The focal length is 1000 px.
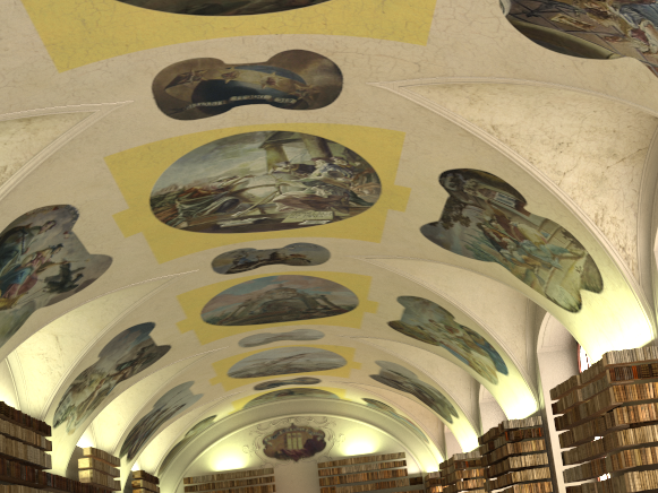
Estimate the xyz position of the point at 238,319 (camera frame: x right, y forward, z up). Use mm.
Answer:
(-2262, 25333, -1841)

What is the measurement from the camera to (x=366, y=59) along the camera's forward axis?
12.5 m

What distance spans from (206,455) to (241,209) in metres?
23.1

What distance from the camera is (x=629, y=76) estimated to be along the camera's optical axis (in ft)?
35.8

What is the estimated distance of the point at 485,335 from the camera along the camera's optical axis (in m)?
22.3

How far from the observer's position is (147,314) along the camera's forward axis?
22.0 metres

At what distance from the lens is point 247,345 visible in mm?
28520

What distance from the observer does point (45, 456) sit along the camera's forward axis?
20725mm

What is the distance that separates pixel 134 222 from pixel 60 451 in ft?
30.4

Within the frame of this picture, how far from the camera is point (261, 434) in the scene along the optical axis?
39038 millimetres

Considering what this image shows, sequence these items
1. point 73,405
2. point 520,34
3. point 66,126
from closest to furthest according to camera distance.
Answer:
point 520,34
point 66,126
point 73,405

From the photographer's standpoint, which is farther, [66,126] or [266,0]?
[66,126]

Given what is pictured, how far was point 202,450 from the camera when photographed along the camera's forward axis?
38.8m

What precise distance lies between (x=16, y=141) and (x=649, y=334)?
365 inches

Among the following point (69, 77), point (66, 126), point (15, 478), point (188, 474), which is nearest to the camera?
point (69, 77)

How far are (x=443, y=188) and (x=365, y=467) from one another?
23824mm

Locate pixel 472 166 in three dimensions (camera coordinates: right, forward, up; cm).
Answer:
(214, 1488, 118)

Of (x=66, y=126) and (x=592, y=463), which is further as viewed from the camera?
(x=592, y=463)

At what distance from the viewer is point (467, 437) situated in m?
31.2

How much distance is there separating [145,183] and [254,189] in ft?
6.58

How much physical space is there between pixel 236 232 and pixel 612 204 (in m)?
7.31

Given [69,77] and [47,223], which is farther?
[47,223]

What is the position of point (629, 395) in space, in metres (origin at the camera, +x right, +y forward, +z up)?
(4.25, 13.90, -2.11)
